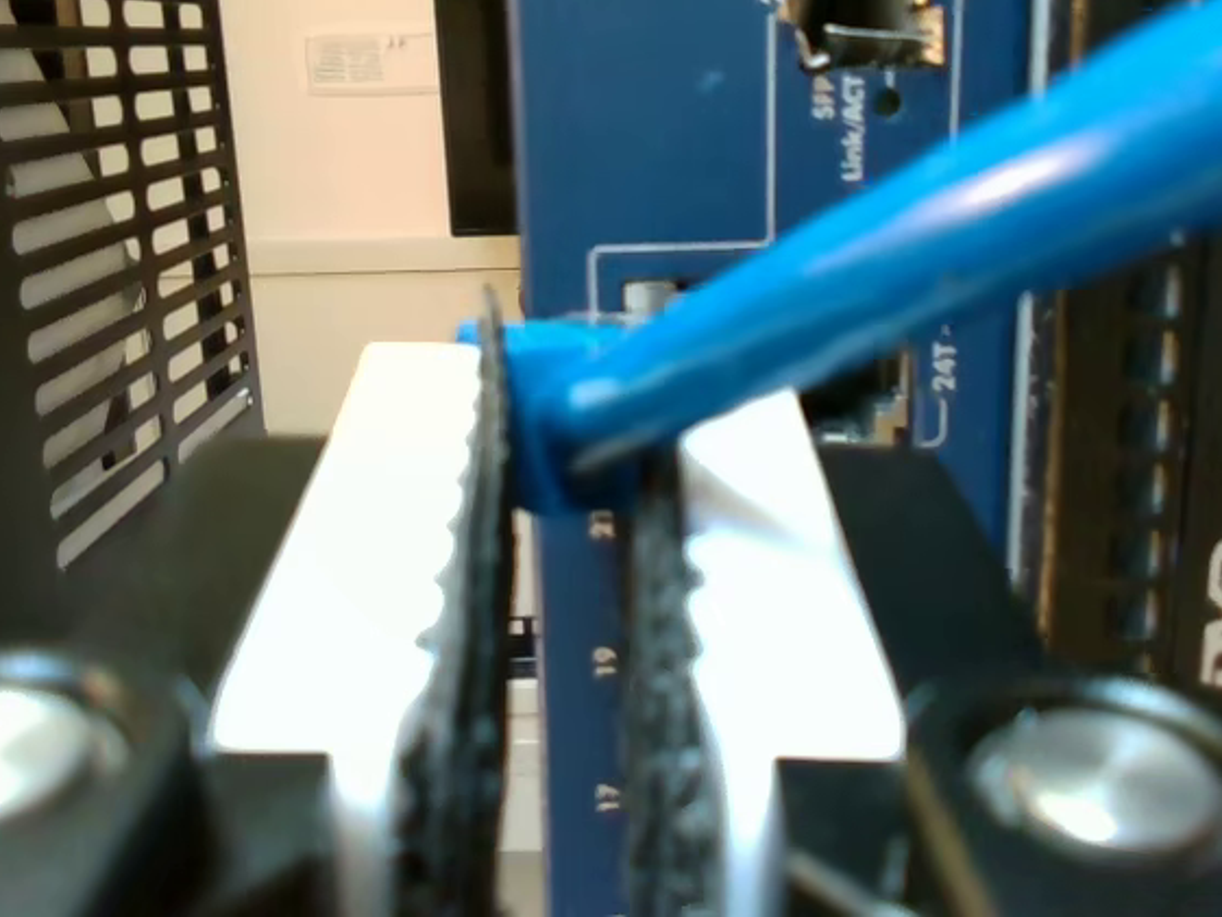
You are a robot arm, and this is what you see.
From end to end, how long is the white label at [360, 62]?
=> 22 centimetres
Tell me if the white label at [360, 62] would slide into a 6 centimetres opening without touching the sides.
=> no
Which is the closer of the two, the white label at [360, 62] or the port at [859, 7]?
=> the port
